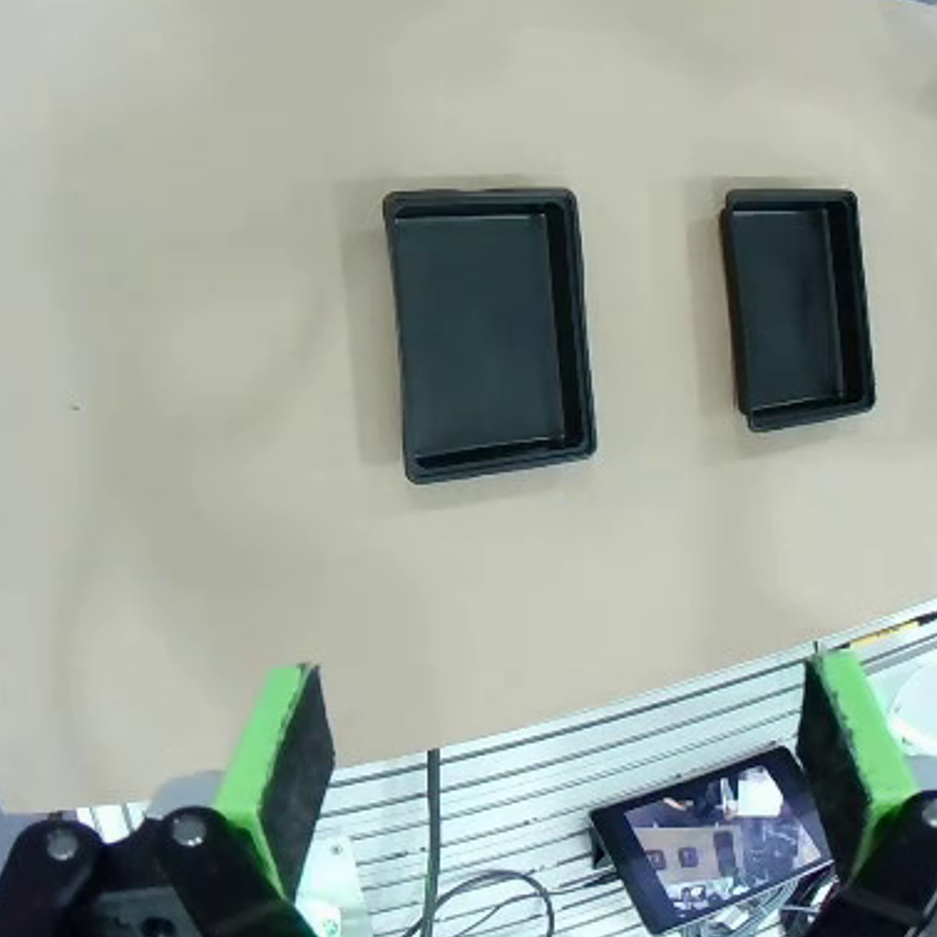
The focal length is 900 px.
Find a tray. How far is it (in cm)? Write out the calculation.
Position in the image: (495, 376)
Edge pixels: (479, 193), (501, 471)
Span in pixels = √((501 − 479)² + (471 − 193)²) = 279 px
Actual span ≈ 18.8 cm
Depth = focal length × actual span ÷ span in pixels = 900 × 18.8 ÷ 279 = 60.6 cm
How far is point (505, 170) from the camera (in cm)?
62.3
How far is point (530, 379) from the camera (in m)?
0.638
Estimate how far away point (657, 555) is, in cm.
69.2
